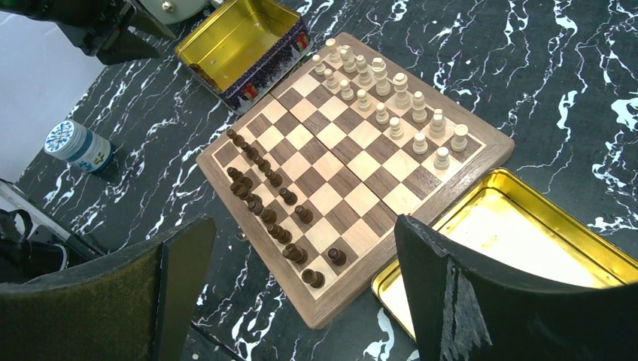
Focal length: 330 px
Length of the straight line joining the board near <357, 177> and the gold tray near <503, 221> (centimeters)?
15.7cm
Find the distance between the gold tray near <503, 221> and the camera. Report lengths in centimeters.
32.7cm
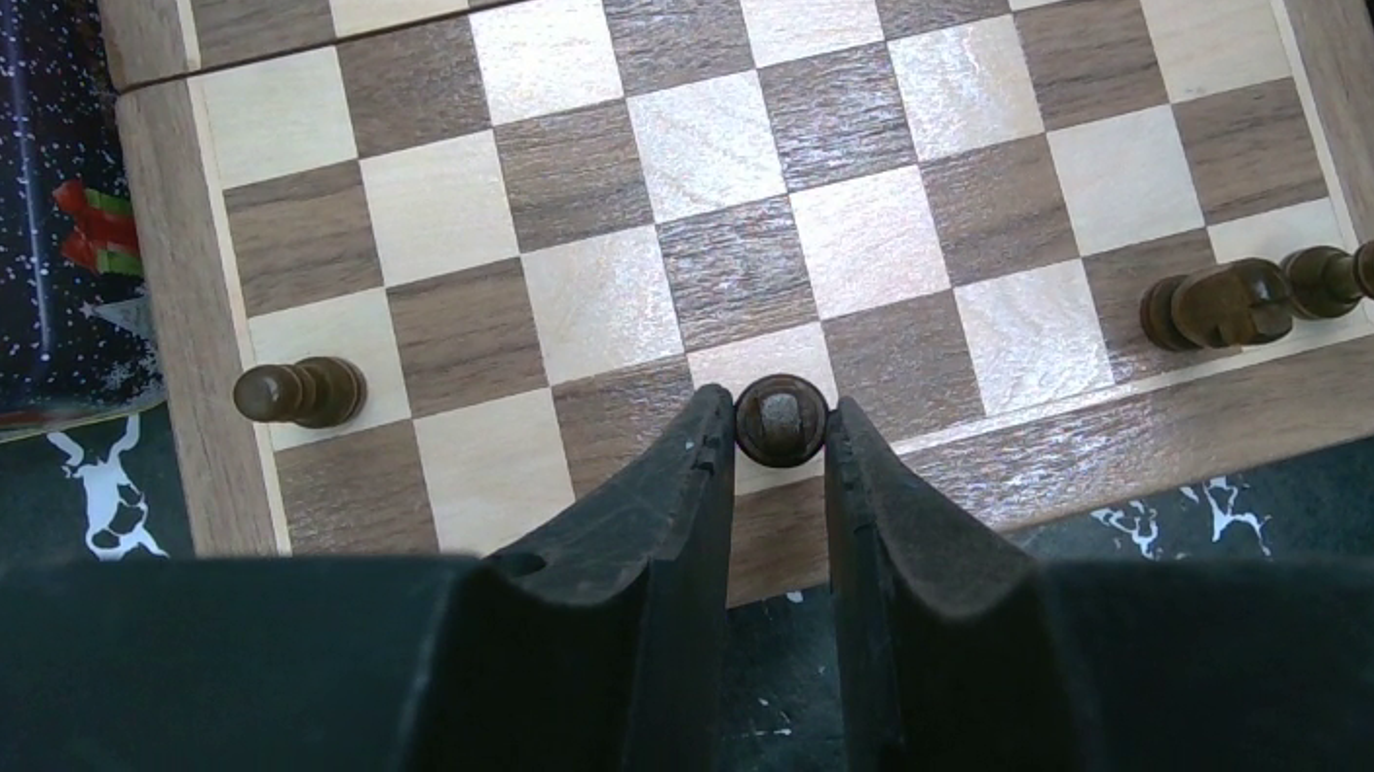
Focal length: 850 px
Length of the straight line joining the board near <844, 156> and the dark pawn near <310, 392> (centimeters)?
12.1cm
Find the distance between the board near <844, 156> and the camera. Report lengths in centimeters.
19.1cm
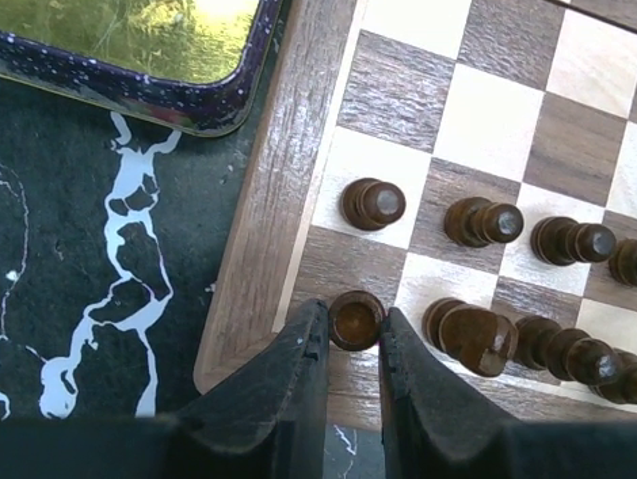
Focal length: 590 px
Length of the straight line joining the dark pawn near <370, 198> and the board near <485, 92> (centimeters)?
5.8cm
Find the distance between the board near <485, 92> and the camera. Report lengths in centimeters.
18.0cm
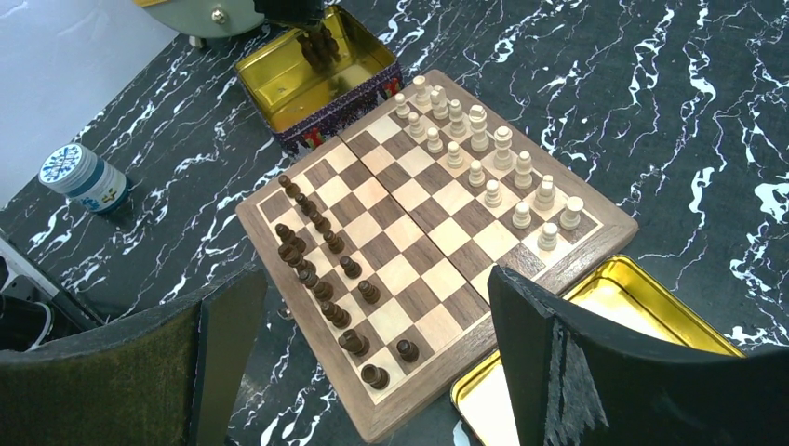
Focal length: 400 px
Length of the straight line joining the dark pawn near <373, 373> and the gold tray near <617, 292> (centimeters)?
20.9cm
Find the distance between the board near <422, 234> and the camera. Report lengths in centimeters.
37.7cm
